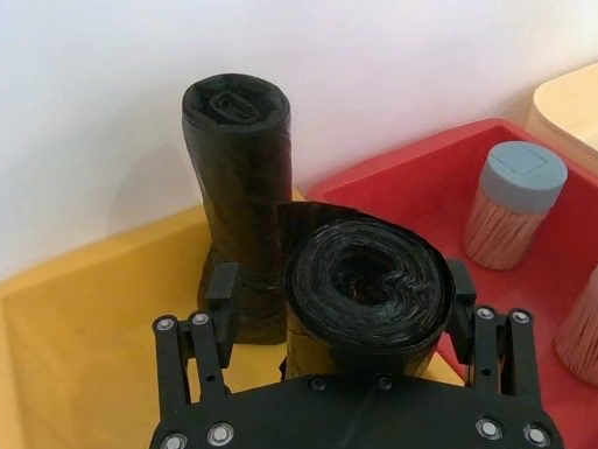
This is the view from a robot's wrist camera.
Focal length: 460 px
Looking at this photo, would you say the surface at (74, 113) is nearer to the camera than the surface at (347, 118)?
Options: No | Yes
Yes
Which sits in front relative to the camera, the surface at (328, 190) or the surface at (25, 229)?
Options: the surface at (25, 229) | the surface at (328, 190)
the surface at (25, 229)
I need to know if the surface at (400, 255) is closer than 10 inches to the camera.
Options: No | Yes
Yes
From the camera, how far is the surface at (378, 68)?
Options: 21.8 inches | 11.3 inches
11.3 inches
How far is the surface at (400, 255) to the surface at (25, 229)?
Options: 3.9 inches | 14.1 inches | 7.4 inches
7.4 inches
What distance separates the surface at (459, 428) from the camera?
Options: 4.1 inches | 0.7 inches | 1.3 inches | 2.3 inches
4.1 inches
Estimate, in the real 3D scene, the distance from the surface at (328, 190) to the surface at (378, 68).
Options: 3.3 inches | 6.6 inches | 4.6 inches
3.3 inches
